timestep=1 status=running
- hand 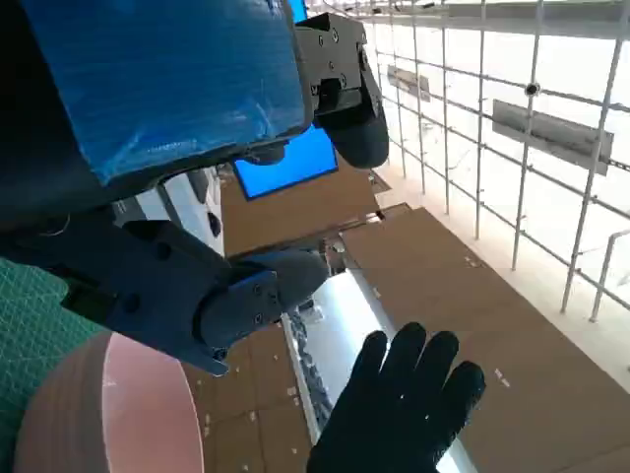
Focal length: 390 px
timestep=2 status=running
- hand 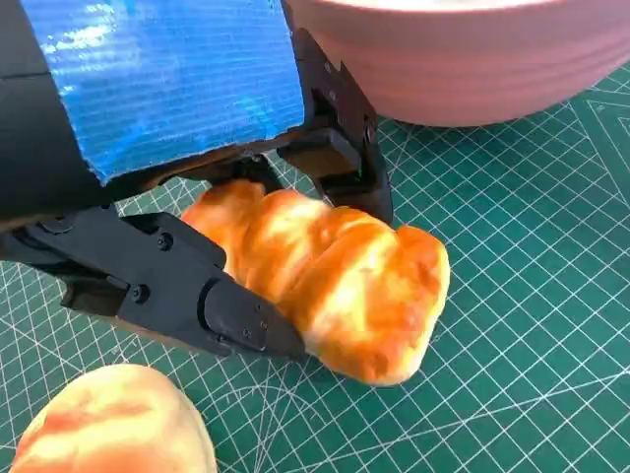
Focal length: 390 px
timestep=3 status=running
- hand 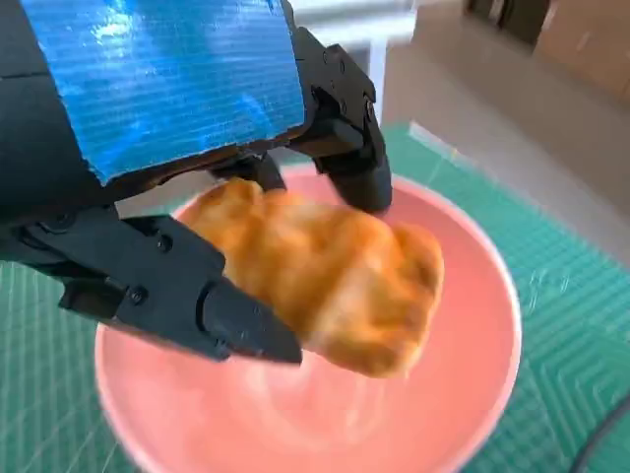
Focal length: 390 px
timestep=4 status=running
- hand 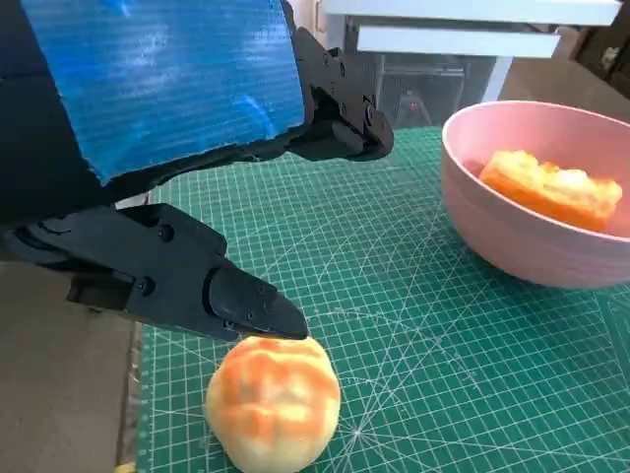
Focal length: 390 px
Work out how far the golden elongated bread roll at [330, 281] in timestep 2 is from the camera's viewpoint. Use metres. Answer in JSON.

{"value_m": 0.11}

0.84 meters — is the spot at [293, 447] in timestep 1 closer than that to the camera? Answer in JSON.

{"value": false}

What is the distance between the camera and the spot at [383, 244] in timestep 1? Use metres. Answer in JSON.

{"value_m": 3.31}

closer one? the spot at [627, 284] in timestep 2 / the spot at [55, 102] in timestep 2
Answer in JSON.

{"value": "spot at [55, 102] in timestep 2"}

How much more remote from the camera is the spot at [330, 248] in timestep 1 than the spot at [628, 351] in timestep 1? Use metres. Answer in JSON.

{"value_m": 1.29}

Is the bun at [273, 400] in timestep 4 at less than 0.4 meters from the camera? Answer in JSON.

{"value": true}

